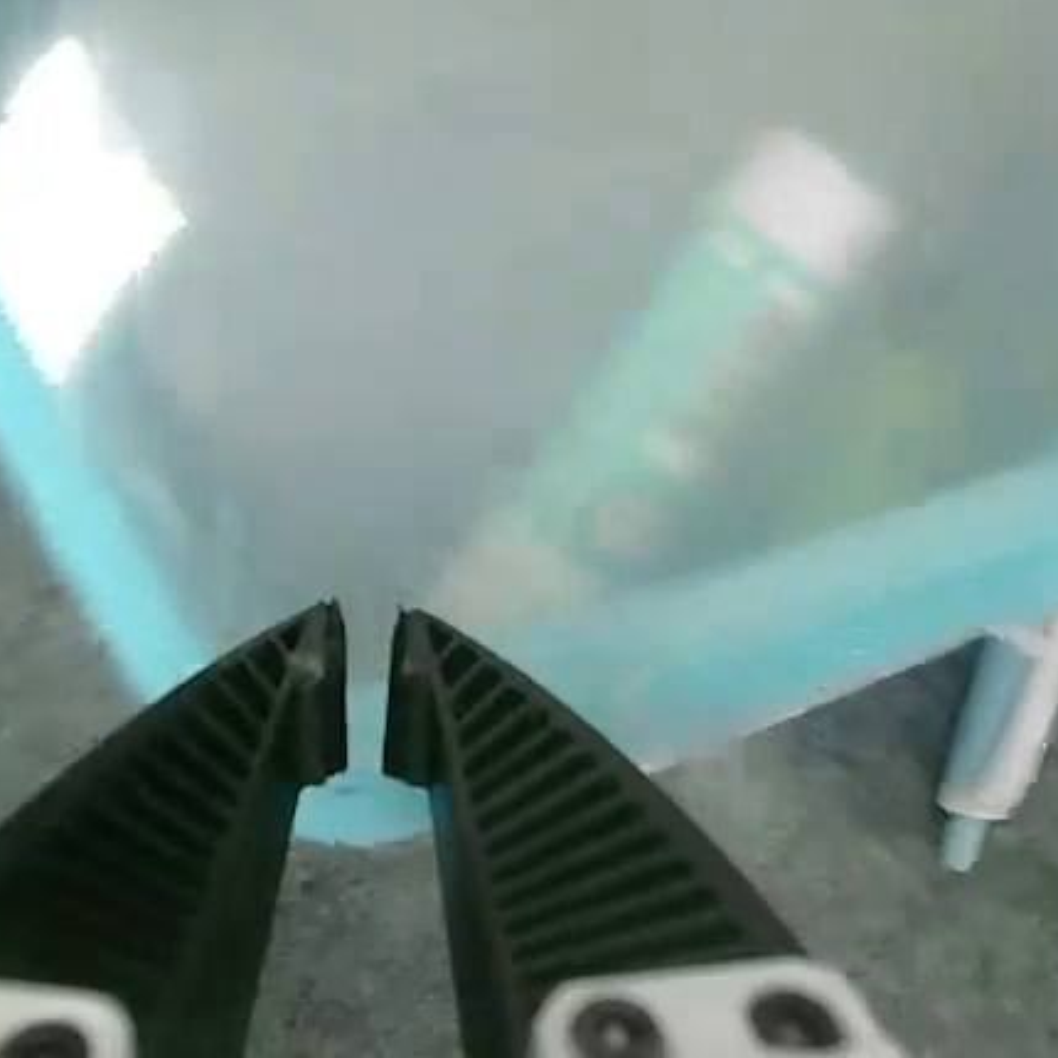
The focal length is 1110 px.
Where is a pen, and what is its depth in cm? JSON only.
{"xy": [1007, 729], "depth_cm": 17.7}
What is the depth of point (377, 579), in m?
0.168
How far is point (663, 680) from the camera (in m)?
0.166
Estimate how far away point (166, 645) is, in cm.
16.9
